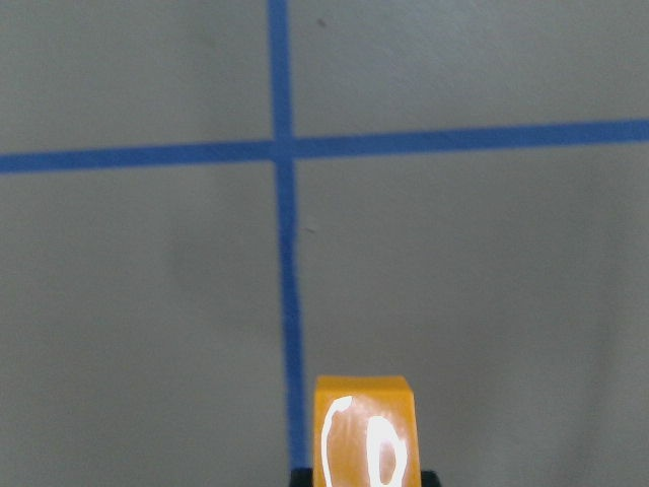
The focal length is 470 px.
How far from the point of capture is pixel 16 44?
24.3 cm

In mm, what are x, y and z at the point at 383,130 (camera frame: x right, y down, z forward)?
(28, -53, 222)

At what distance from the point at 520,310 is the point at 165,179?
18.3cm

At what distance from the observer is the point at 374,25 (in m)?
0.222

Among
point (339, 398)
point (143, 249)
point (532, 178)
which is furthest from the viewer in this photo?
point (143, 249)

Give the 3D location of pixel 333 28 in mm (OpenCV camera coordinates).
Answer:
(4, -102, 224)

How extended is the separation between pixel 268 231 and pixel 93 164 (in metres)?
0.097

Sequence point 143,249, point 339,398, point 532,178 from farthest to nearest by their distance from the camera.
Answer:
point 143,249
point 532,178
point 339,398

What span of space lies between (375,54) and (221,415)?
0.192 metres

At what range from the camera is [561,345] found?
0.215 meters

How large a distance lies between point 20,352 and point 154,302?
0.080 meters

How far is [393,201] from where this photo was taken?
22.3cm

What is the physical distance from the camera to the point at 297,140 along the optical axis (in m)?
0.227

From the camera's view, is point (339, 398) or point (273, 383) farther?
point (273, 383)

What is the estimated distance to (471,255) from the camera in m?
0.219

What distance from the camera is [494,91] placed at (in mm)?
216

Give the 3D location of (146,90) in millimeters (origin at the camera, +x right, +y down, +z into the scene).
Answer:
(-90, -76, 235)

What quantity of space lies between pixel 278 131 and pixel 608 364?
7.41 inches

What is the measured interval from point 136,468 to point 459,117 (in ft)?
0.779

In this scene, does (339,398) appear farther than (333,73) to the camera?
No

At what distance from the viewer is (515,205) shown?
8.53 inches

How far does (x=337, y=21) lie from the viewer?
224mm

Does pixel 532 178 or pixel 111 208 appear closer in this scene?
pixel 532 178
